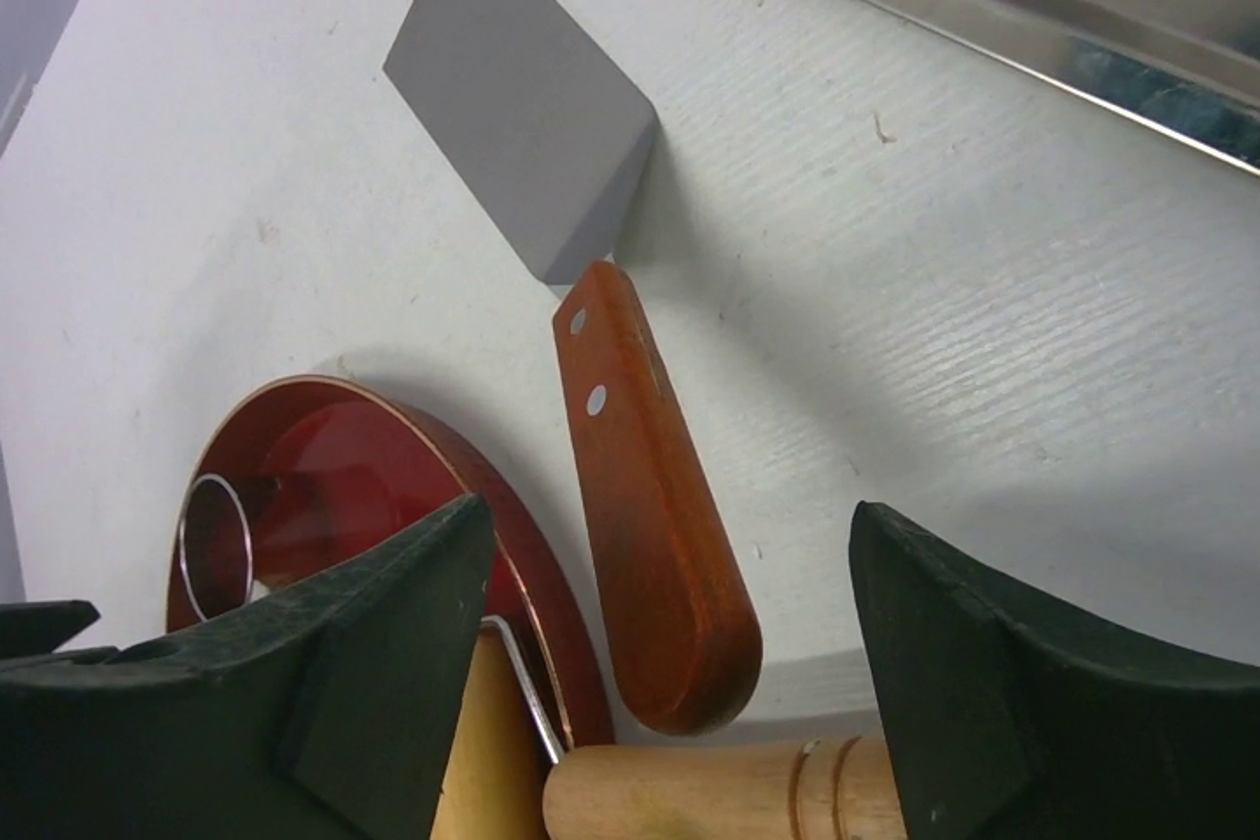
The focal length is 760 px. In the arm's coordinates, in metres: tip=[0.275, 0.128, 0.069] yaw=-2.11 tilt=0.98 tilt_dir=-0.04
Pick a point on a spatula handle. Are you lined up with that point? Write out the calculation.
Spatula handle: at (678, 608)
Spot straight below the gripper: (670, 512)
Error right in the picture ≈ 0.020 m
Error up in the picture ≈ -0.009 m
Picture right, in the arm's axes = (cos(yaw), sin(yaw)) = (cos(-2.11), sin(-2.11)) = (-0.513, -0.858)
Picture up, in the arm's axes = (-sin(yaw), cos(yaw)) = (0.858, -0.513)
Move = error right * picture right + error up * picture up = 0.020 * (-0.513, -0.858) + (-0.009) * (0.858, -0.513) = (-0.018, -0.013) m
New position = tip + move = (0.275, 0.128) + (-0.018, -0.013) = (0.257, 0.115) m
Distance to move = sqrt((-0.018)^2 + (-0.013)^2) = 0.022 m
Lined up (within 0.02 m)? 0.022 >= 0.02, so no
